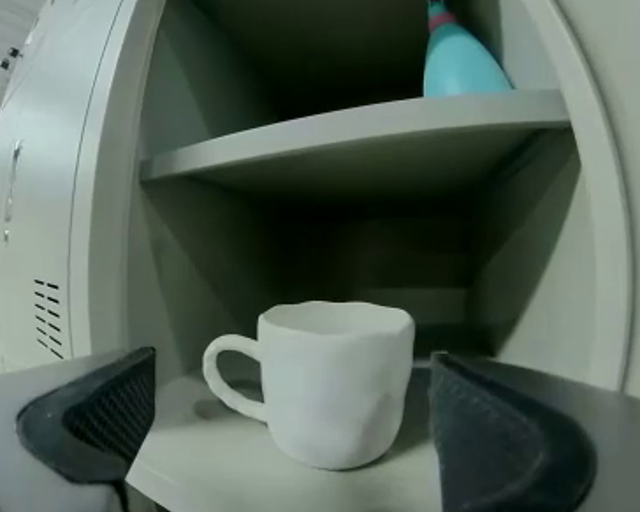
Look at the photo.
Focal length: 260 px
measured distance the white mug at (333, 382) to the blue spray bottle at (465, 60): 25.6 centimeters
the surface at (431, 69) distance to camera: 19.9 centimeters
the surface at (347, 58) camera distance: 35.8 centimeters
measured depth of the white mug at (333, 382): 13.2 centimeters
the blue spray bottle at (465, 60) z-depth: 17.7 centimeters
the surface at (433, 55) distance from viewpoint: 19.4 centimeters
